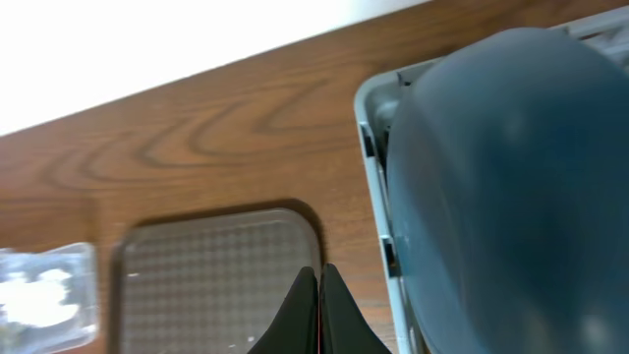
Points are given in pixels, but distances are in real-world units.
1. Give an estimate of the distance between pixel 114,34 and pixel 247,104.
0.173 m
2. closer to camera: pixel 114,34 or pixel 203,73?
pixel 114,34
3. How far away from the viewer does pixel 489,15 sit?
0.351 m
